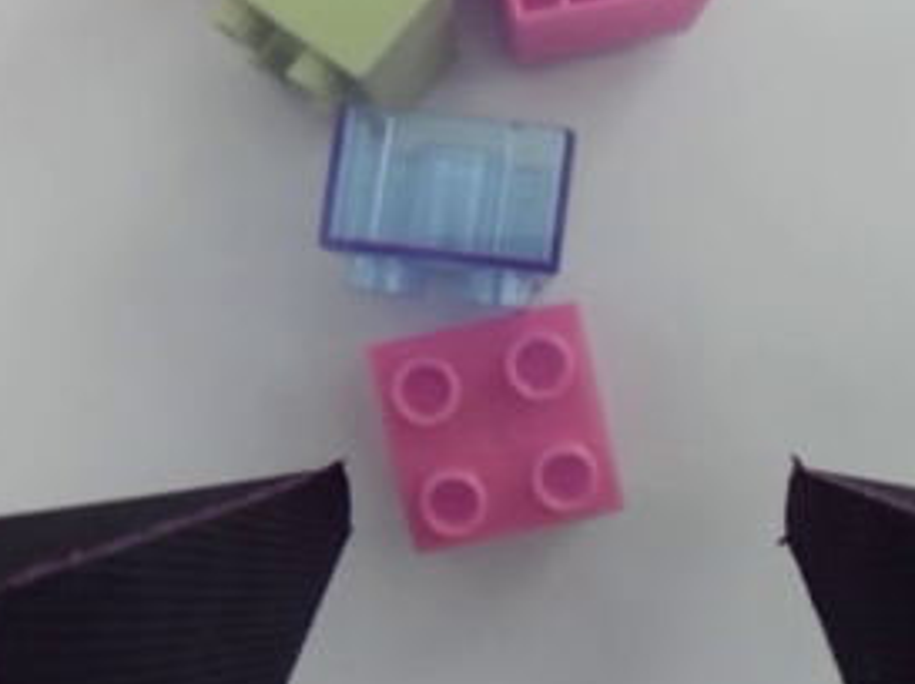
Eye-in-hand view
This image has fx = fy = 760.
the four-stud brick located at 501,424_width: 3.1 centimeters
